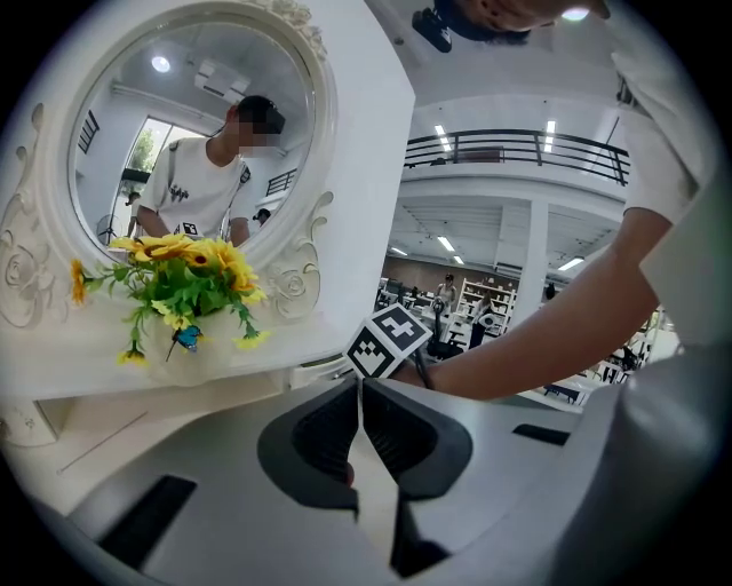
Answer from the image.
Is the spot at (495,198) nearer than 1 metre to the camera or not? no
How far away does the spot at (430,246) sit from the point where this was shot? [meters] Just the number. 4.62
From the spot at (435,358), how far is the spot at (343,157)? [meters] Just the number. 2.91
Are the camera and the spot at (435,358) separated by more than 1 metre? yes
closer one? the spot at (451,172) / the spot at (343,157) spot at (343,157)
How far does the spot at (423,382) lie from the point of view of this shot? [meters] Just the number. 0.18
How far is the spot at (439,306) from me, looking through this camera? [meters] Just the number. 2.49
